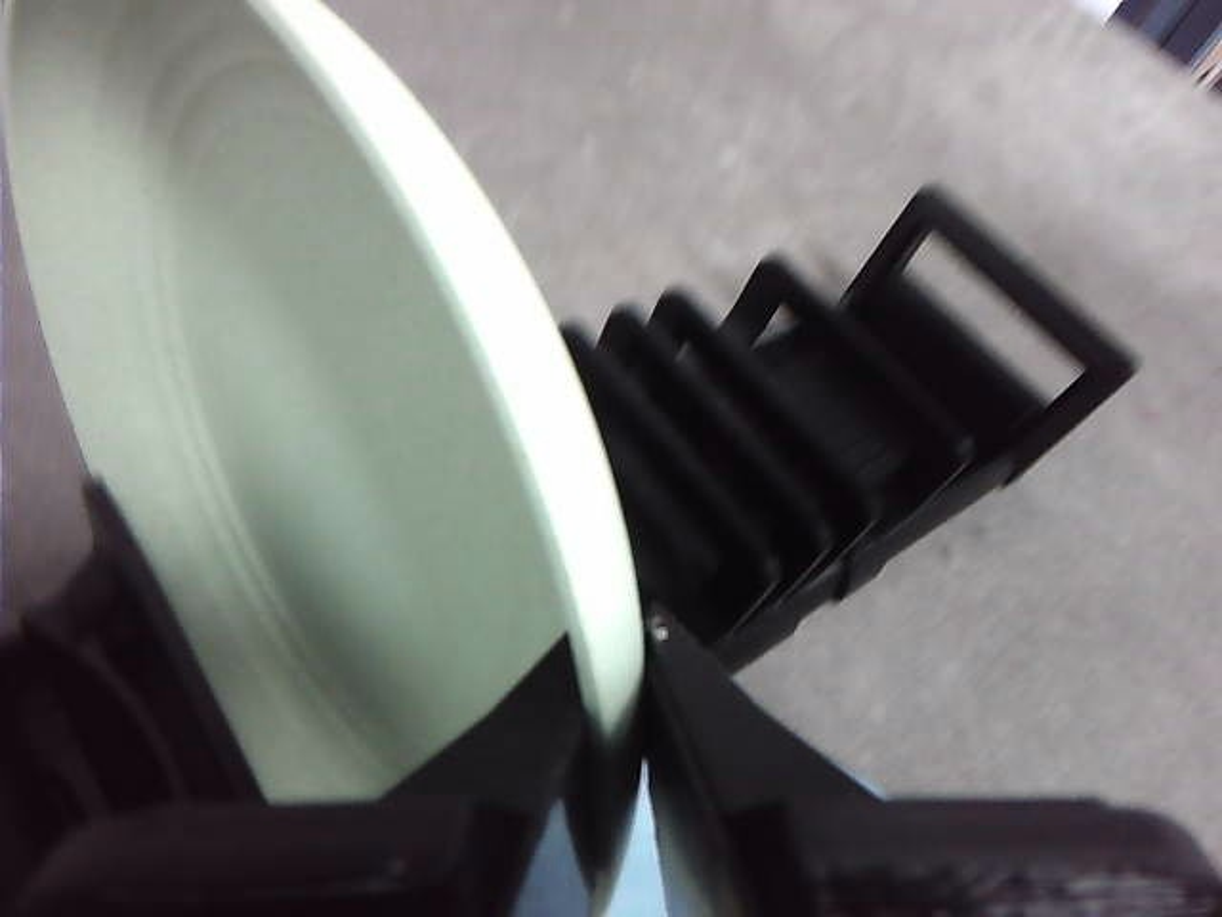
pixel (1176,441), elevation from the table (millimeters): 0
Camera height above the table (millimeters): 274
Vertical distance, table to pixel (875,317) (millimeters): 21
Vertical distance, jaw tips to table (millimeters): 162
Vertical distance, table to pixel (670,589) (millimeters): 34
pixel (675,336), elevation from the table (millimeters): 69
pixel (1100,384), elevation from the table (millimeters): 67
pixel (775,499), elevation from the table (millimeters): 74
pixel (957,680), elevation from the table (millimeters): 0
